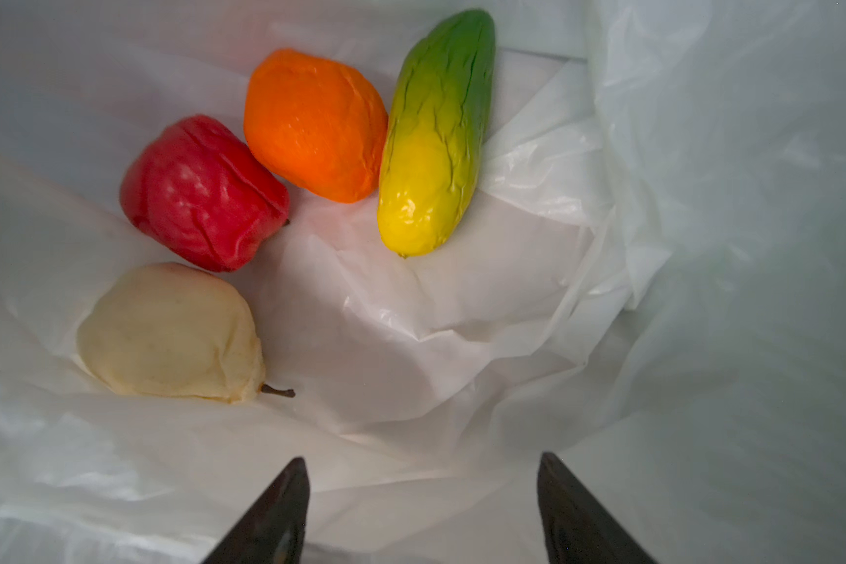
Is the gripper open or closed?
The gripper is open, with a wide gap between its two dark fingers.
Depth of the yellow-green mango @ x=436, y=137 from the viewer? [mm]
151 millimetres, roughly.
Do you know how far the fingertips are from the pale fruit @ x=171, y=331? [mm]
roughly 131 millimetres
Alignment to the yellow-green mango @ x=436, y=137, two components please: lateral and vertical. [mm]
11 millimetres to the right and 74 millimetres up.
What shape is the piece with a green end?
It is long and oval, with rounded ends.
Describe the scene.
Four wrinkled, fruit-like objects rest on crumpled, whitish plastic sheeting: one red, one orange, one cream-coloured with a dark stem, and one elongated piece fading from green to yellow. They sit toward the left and top of the view. Two dark gripper fingers show at the bottom edge.
